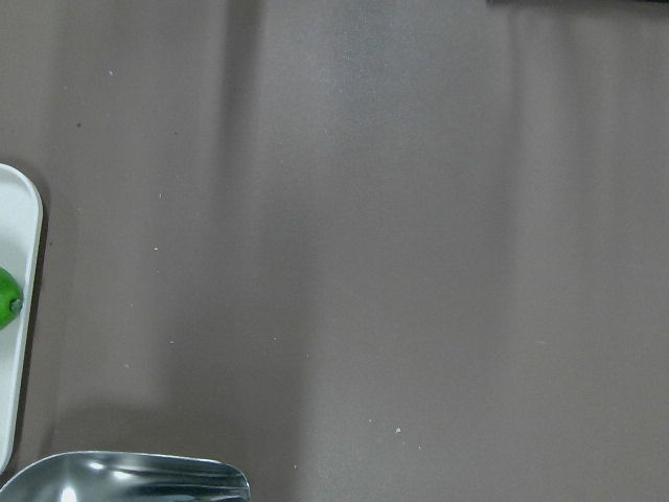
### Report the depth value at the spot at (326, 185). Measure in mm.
Depth: 337 millimeters.

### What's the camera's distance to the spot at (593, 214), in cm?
33.0 centimeters or so.

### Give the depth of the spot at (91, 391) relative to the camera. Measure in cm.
About 32.9 centimeters.

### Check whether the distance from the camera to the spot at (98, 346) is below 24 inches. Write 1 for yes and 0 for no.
1

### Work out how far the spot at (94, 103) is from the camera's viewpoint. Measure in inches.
Around 13.6 inches.

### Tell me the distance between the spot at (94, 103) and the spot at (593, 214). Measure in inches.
approx 14.1 inches

